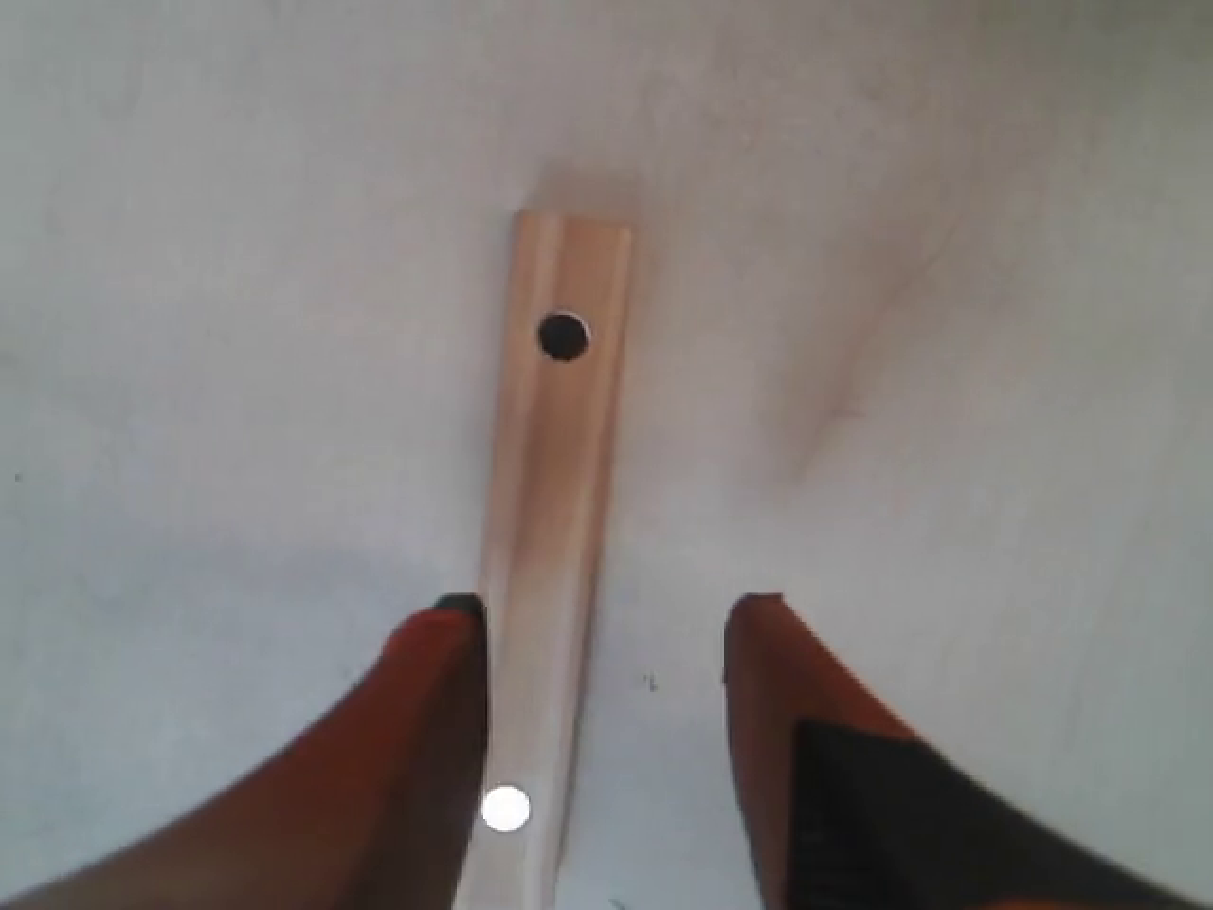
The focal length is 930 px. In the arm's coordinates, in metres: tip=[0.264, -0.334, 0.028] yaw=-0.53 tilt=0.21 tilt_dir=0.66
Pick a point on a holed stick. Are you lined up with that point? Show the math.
Holed stick: pixel (560, 457)
Where the gripper would land: (598, 576)
Error right in the image ~ -0.007 m
Error up in the image ~ 0.019 m
Image right, in the arm's axes = (cos(yaw), sin(yaw)) = (cos(-0.53), sin(-0.53)) = (0.863, -0.506)
Image up, in the arm's axes = (-sin(yaw), cos(yaw)) = (0.506, 0.863)
Move = error right * image right + error up * image up = -0.007 * (0.863, -0.506) + 0.019 * (0.506, 0.863) = (0.004, 0.020) m
Target = tip + move = (0.264, -0.334) + (0.004, 0.020) = (0.268, -0.314) m
Distance to move = sqrt(0.004**2 + 0.020**2) = 0.02040 m
Lined up (within 0.02 m)? 0.02040 >= 0.02, so no
